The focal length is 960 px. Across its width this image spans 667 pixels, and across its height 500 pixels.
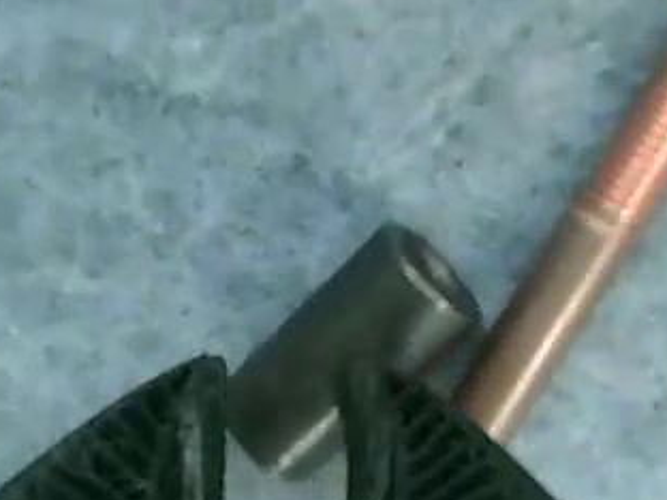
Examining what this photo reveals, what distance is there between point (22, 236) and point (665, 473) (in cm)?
9.3

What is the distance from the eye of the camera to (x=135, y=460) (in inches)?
4.16

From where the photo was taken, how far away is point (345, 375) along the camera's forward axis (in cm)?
11.5

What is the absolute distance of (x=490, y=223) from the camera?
124 mm

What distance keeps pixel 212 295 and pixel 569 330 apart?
0.047 m

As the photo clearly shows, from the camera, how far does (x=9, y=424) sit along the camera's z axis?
140mm

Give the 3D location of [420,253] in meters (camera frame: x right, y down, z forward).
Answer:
(0.011, 0.000, 0.121)

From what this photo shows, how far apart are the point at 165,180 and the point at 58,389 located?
0.036m

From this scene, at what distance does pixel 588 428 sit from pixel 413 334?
0.033 meters

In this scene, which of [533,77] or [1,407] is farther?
[1,407]

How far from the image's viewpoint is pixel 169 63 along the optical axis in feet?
0.394

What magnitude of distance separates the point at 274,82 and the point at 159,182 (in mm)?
21

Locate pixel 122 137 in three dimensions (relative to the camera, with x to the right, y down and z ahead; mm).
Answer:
(-27, -15, 124)

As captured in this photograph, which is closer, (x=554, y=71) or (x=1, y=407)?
(x=554, y=71)

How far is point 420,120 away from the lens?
0.120m

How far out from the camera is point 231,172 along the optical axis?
4.90 inches

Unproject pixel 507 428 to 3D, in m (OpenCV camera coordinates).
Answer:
(0.022, 0.023, 0.125)

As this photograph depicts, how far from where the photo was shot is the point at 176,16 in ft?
0.387

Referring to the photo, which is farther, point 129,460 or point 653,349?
point 653,349

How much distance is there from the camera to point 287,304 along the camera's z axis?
131 mm

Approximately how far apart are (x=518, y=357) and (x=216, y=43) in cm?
5.4
